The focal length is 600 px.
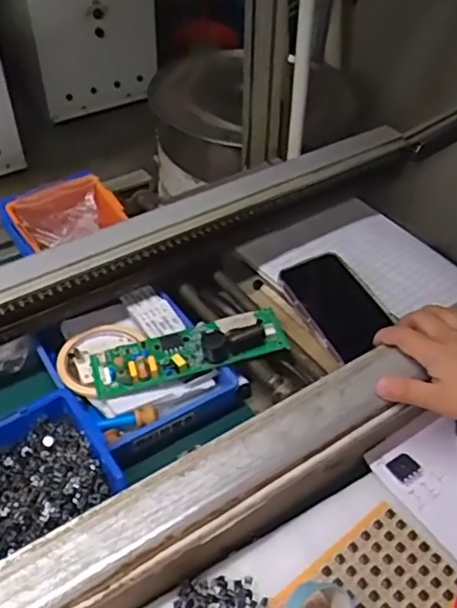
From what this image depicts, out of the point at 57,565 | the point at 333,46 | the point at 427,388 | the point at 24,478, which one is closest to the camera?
the point at 57,565

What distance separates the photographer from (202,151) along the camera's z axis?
118.9 centimetres

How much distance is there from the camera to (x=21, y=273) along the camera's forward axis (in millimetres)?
581

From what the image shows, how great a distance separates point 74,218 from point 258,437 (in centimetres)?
41.3

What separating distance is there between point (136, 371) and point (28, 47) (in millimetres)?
2391

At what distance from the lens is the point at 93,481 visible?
1.614ft

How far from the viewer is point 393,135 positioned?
2.618 ft

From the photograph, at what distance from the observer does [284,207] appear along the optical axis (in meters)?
0.717

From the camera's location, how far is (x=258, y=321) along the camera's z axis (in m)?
0.630

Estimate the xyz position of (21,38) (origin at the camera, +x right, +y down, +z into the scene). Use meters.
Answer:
(-0.853, -1.090, 2.531)

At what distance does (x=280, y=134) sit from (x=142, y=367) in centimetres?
56.1

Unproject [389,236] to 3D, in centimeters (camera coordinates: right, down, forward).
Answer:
(21.4, -9.0, 81.0)

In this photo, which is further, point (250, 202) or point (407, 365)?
point (250, 202)

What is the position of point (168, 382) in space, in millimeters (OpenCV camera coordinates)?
(-59, 77, 589)

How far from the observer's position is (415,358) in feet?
1.599

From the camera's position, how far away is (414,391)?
45.9 centimetres

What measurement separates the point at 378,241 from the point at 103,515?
1.754ft

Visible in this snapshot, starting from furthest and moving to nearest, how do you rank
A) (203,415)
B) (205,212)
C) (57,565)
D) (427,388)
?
(205,212) → (203,415) → (427,388) → (57,565)

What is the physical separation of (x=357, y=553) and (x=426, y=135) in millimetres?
566

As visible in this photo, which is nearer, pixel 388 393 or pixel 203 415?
pixel 388 393

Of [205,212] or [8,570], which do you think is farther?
[205,212]

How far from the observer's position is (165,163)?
1.316 meters

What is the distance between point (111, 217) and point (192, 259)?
0.124 meters
